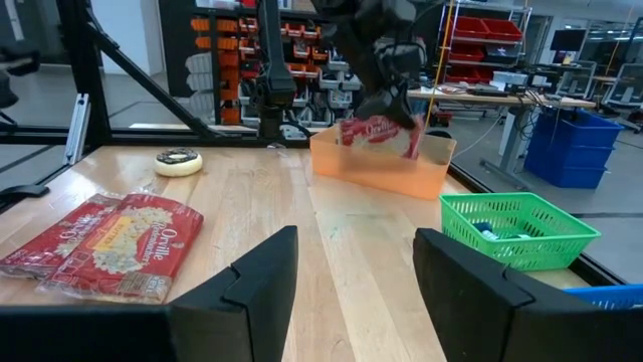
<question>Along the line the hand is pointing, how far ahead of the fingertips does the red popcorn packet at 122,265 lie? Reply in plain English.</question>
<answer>Depth-wise, along the approach, the red popcorn packet at 122,265 lies in front of the fingers by 18.3 cm.</answer>
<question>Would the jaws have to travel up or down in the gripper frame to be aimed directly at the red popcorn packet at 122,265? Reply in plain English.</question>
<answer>In the gripper frame, the vertical direction toward the red popcorn packet at 122,265 is down.</answer>
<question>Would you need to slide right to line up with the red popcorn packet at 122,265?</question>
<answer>No.</answer>
